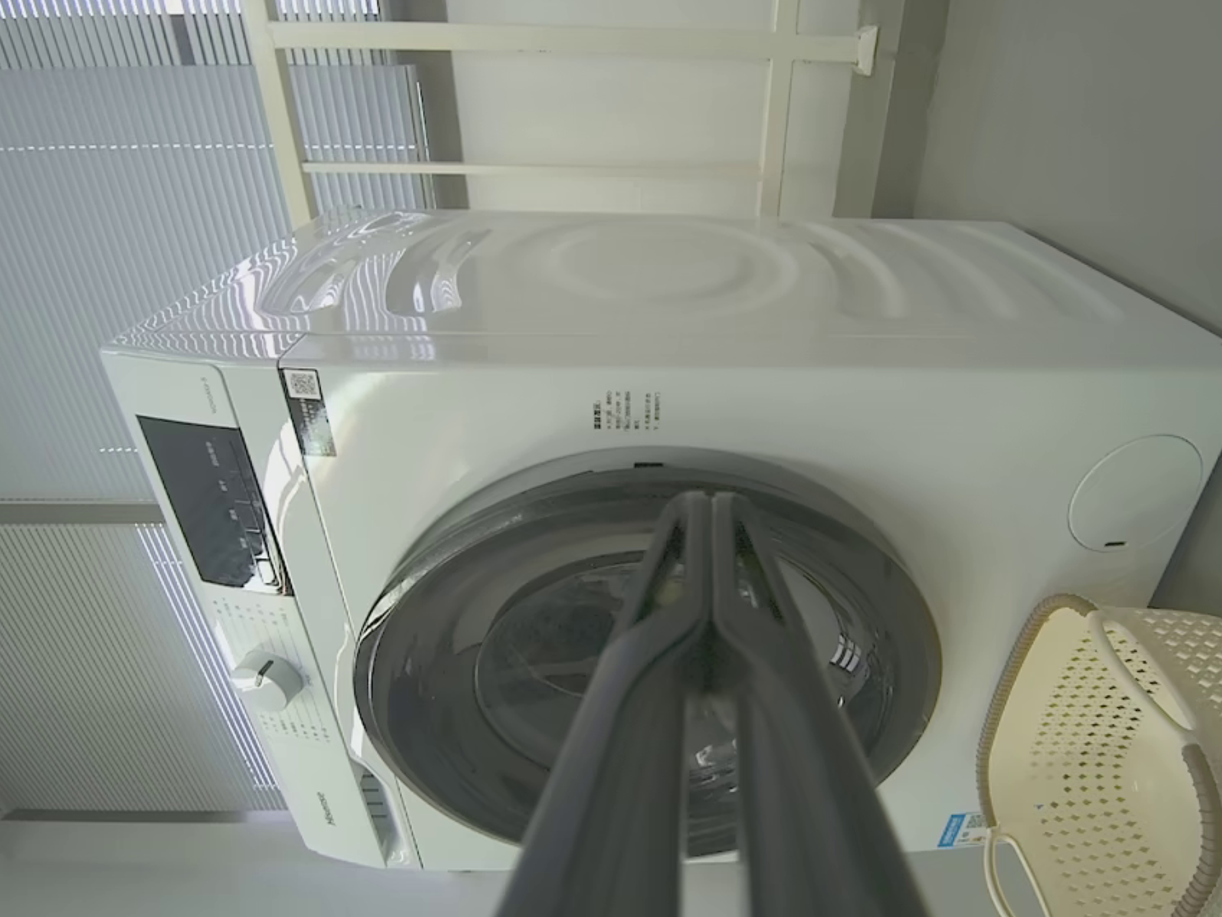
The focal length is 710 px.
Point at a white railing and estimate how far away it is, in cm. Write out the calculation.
Position in the image: (776, 45)
Edge pixels: (249, 53), (875, 41)
Apparent size = √((875 - 249)² + (53 - 41)²) = 626 px
True size ≈ 89.2 cm
Distance from the camera = focal length · true size / apparent size = 710 · 89.2 / 626 = 101.2 cm
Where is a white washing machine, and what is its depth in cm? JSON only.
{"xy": [431, 402], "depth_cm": 45.0}
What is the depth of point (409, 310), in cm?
50.9
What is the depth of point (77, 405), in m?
1.371
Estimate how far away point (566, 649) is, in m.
0.570
